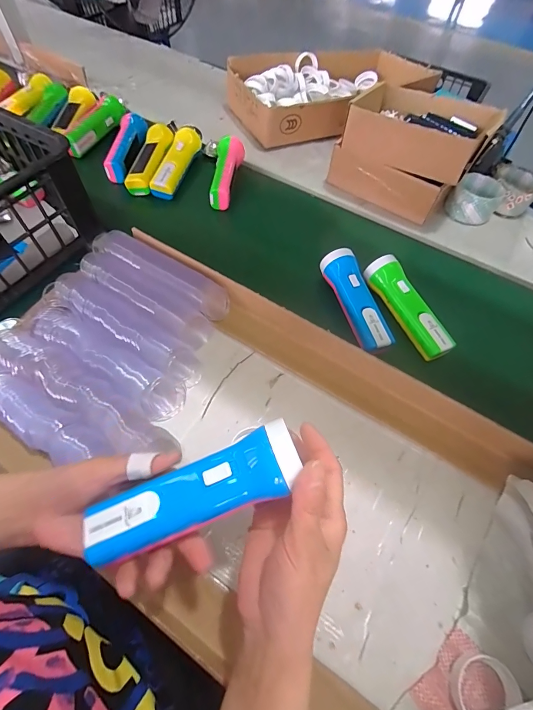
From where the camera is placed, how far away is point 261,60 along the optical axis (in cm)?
74.3

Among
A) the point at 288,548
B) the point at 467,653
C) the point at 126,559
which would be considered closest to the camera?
the point at 288,548

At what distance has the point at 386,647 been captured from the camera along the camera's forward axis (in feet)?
1.031

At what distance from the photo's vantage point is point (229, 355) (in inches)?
18.03

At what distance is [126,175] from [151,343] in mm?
388

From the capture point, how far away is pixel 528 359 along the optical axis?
49.2 centimetres

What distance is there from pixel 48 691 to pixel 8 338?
35.9cm

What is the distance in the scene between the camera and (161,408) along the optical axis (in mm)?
410

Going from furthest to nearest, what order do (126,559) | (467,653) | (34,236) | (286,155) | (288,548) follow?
(286,155) → (34,236) → (467,653) → (126,559) → (288,548)

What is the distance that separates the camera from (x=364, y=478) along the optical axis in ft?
1.273

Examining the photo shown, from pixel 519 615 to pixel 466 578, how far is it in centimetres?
5.2

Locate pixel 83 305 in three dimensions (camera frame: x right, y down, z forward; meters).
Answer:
(-0.239, -0.065, 0.450)

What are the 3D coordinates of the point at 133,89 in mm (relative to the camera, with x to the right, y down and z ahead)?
(-325, -649, 840)

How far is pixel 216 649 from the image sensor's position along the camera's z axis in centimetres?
29.4

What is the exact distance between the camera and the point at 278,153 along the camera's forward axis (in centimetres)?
71.0

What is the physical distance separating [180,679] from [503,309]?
62.8 centimetres

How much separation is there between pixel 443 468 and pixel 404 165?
46.7cm

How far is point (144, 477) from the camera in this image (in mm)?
257

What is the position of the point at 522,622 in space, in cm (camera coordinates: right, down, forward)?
(24.1, 25.2, 32.4)

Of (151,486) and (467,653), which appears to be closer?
(151,486)

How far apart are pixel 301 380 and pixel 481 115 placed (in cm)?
56.8

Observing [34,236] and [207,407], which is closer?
[207,407]
